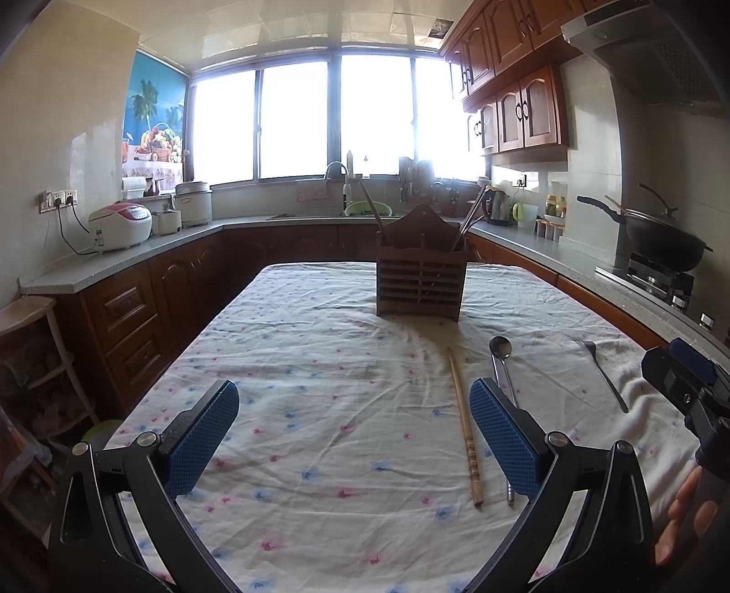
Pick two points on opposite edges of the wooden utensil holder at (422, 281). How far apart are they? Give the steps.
Actual size ≈ 14.6 cm
Opposite edges: (376, 274), (464, 279)
Size in the image = √((464 - 376)² + (279 - 274)²) = 88 px
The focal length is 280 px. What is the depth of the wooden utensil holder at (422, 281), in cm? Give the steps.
Depth = focal length · actual size / size in the image = 280 · 14.6 / 88 = 46.5 cm
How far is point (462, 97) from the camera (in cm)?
155.4
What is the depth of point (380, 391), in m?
0.296
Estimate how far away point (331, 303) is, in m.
0.526
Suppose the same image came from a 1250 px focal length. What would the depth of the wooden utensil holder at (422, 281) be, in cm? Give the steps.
Depth = focal length · actual size / size in the image = 1250 · 14.6 / 88 = 207.4 cm
